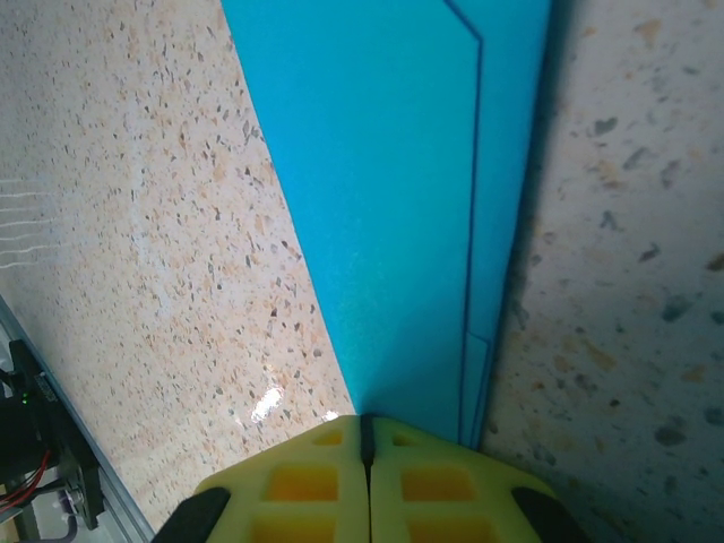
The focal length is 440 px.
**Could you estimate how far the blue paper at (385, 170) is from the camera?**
approximately 0.072 metres

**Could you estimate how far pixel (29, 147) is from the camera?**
approximately 0.246 metres

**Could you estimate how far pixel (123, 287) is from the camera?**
approximately 0.186 metres

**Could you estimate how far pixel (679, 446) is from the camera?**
approximately 0.055 metres

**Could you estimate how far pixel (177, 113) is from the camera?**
approximately 0.124 metres

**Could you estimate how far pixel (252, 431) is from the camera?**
approximately 0.133 metres

